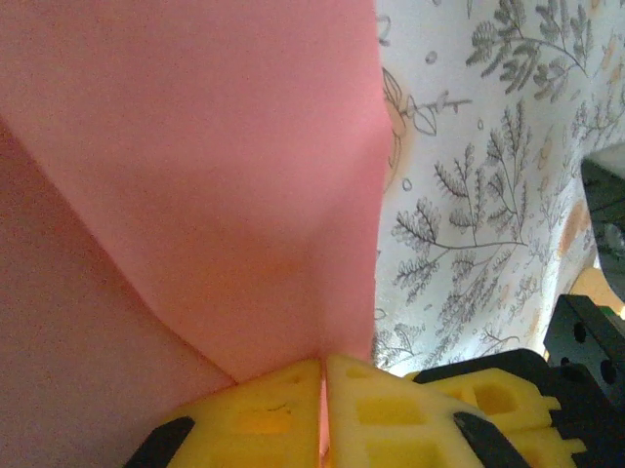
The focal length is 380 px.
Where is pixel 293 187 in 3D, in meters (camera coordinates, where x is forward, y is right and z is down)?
(0.069, -0.004, -0.008)

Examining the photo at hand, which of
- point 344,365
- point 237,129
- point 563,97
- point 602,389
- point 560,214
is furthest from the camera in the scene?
point 560,214

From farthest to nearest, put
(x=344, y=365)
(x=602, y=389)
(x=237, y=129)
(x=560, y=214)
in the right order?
(x=560, y=214) > (x=602, y=389) > (x=344, y=365) > (x=237, y=129)

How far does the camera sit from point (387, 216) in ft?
0.313

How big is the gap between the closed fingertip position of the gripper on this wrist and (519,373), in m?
0.059

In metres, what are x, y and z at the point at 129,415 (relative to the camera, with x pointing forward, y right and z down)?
(0.062, -0.031, 0.030)

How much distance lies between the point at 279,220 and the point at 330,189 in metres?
0.013

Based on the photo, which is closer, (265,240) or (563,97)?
(265,240)

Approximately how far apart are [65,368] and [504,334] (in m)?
0.213

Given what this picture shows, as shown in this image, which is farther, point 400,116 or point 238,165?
point 400,116

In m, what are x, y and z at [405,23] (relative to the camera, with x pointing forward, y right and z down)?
(0.078, 0.019, -0.044)

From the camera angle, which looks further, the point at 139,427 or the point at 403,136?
the point at 403,136

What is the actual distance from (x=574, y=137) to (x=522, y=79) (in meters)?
0.085

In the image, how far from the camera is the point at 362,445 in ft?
0.184

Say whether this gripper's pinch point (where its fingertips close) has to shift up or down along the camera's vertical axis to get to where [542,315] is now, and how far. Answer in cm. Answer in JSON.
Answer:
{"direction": "down", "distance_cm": 2.2}

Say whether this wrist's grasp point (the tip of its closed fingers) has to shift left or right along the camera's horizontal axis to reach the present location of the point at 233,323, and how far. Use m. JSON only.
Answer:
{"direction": "left", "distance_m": 0.017}

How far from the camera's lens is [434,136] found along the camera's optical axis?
0.324ft

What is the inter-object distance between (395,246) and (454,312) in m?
0.062

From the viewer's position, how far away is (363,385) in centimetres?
7.4

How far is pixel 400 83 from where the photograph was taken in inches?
3.26

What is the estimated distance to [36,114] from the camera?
0.137 ft

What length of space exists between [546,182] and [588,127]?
5.0 centimetres

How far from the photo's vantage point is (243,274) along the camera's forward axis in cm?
6.8

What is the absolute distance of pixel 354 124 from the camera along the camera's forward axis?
0.242ft

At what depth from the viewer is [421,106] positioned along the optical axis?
0.091 meters

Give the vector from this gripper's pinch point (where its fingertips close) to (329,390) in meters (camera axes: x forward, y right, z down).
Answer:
(-0.021, 0.001, -0.004)

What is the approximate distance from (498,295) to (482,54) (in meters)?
0.118
